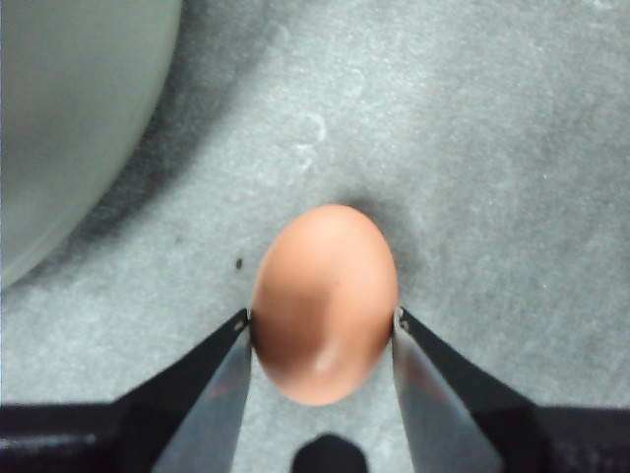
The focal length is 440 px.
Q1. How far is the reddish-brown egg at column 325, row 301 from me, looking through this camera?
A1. 0.114 m

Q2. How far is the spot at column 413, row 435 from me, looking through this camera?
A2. 0.108 m

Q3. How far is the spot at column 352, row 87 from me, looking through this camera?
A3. 0.168 m

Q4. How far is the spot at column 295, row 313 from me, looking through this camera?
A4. 0.114 m

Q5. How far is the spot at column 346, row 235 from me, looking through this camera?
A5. 0.125 m

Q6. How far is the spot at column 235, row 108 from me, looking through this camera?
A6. 0.170 m

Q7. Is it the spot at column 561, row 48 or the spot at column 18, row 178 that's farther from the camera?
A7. the spot at column 561, row 48

